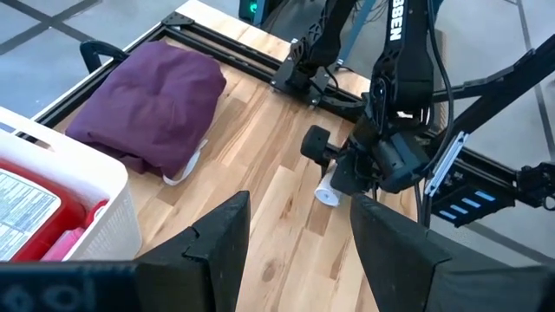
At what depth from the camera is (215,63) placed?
0.608 m

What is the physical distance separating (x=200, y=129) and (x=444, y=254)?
1.760 ft

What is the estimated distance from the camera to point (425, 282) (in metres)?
0.062

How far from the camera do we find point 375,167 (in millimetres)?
459

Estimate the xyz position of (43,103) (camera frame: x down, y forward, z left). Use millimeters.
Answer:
(-295, 1492, 1266)

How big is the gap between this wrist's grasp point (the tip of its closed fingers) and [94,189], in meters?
0.354

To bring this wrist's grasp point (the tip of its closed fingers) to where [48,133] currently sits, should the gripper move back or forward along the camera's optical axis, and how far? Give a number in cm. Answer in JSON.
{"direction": "forward", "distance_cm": 19.7}

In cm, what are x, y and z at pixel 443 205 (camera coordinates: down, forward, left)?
(13.3, 78.2, -46.1)

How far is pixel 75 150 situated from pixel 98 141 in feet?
0.598

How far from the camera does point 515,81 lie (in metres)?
0.486

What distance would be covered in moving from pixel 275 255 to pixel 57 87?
174.0 cm

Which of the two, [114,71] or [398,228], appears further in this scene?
[114,71]

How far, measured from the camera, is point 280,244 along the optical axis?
501 mm

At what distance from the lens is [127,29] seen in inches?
75.61

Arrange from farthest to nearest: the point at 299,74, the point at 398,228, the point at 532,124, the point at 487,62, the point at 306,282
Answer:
the point at 487,62, the point at 532,124, the point at 299,74, the point at 306,282, the point at 398,228

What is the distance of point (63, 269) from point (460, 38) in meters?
3.777

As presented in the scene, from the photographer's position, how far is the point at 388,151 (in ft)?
1.276

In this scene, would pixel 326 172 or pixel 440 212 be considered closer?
pixel 326 172

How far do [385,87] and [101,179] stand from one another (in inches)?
14.83

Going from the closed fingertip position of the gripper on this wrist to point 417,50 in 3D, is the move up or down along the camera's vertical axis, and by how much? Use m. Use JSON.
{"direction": "up", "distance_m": 0.159}

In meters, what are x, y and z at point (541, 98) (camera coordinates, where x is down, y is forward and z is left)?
(-0.586, 2.711, -2.559)

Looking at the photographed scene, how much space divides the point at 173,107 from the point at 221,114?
117mm

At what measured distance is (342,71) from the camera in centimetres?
79.7

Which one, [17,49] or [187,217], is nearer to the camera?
[187,217]

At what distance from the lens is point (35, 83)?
154.9cm

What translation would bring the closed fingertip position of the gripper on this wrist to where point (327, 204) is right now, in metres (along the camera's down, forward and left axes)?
(0.071, 0.447, -0.085)

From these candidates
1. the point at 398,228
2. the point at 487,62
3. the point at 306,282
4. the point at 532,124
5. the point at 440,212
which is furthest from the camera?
the point at 487,62
